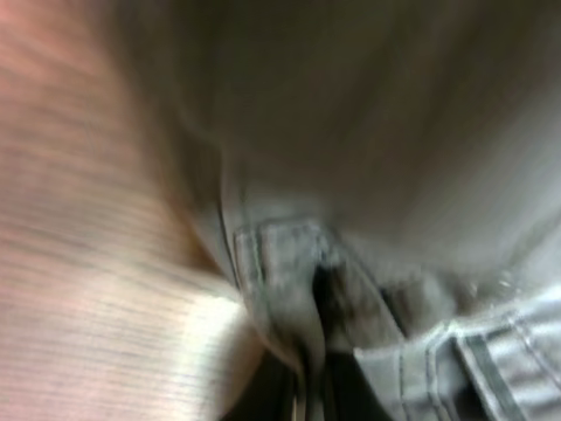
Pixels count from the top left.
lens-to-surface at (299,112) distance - 0.10 m.
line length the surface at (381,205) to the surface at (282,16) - 0.06 m.
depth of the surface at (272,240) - 0.10 m.
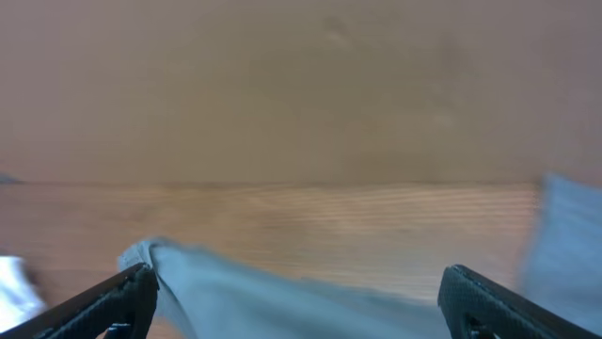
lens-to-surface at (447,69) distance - 0.29 m.
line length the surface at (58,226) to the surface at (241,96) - 0.43 m.
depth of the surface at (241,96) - 0.35 m.
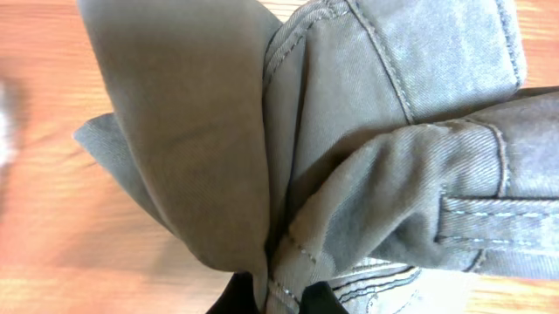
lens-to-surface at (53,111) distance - 0.22 m.
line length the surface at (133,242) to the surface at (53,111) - 0.12 m.
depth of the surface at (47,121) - 0.22 m.
